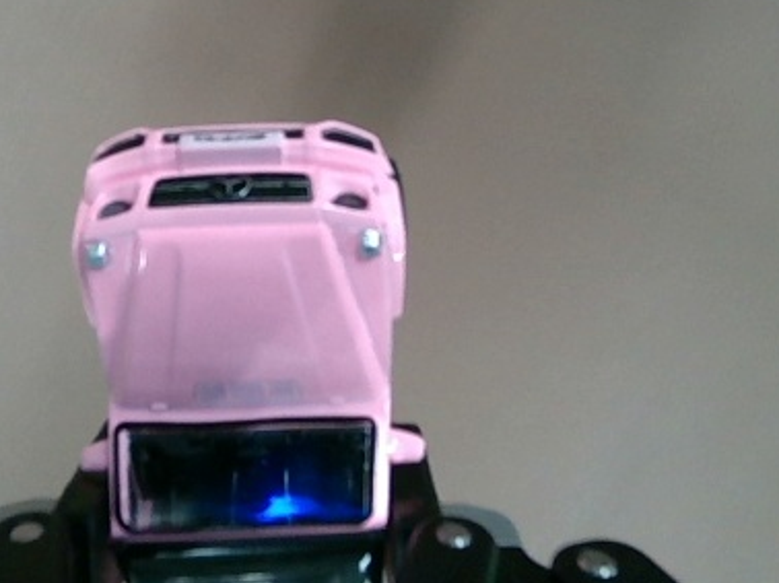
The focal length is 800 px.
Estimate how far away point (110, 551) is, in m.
0.13
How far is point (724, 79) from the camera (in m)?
0.42
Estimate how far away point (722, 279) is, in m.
0.46
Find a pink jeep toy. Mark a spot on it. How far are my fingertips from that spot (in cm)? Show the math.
Where the fingertips would meet: at (265, 464), depth ~ 16.4 cm
Pink jeep toy: at (242, 248), depth ~ 11.8 cm
Forward = object depth - fingertip depth = 11.8 - 16.4 = -4.6 cm
Right of the fingertips ~ 0.0 cm
Down from the fingertips ~ -4.9 cm
Distance = sqrt(forward**2 + right**2 + down**2) = sqrt((-4.6)**2 + 0.0**2 + (-4.9)**2) = 6.7 cm
